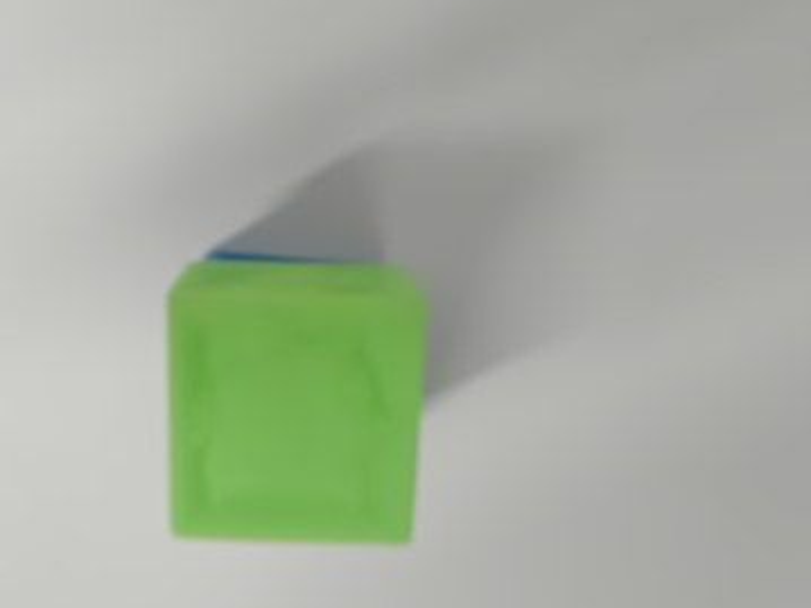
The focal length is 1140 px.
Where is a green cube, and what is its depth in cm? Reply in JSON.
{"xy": [294, 355], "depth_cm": 23.5}
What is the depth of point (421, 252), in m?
0.333
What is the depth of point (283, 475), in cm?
24.3
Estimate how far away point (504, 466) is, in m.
0.353
